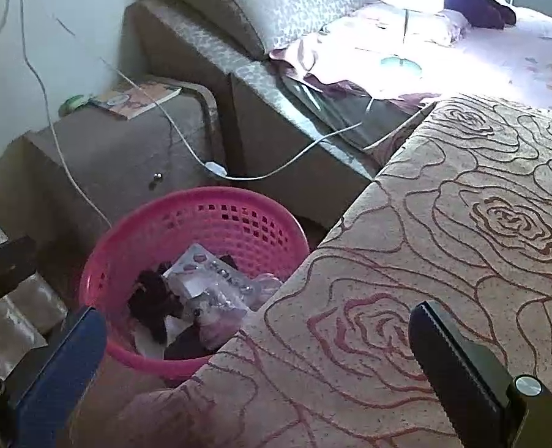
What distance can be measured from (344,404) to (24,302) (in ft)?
2.893

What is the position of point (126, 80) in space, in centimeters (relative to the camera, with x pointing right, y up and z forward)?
(-47.6, 45.7, 107.8)

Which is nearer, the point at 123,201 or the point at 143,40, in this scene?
the point at 123,201

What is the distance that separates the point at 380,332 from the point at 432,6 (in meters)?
0.807

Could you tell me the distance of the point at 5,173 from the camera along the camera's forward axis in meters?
0.883

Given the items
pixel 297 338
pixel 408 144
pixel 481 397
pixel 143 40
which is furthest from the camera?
pixel 143 40

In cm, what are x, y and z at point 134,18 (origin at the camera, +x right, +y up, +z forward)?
(-44.3, 64.8, 100.3)

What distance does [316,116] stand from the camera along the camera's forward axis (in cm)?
89.4

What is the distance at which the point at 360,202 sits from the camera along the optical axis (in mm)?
268

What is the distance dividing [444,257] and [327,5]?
44.14 inches

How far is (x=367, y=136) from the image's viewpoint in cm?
83.8

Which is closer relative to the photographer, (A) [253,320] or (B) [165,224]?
(A) [253,320]

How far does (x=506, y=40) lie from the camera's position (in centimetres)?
107.6

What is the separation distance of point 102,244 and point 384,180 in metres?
0.267

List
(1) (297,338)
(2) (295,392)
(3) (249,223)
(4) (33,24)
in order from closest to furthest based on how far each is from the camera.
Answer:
(2) (295,392) → (1) (297,338) → (3) (249,223) → (4) (33,24)

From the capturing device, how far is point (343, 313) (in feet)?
0.660

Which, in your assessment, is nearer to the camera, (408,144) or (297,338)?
(297,338)

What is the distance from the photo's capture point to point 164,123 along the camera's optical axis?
0.885 meters

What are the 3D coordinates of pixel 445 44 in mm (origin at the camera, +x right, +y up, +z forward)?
(534, 548, 990)

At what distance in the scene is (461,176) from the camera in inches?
10.97

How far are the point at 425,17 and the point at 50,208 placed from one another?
1.369 meters

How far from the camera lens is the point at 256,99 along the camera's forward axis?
917mm

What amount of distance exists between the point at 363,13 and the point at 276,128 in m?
0.603
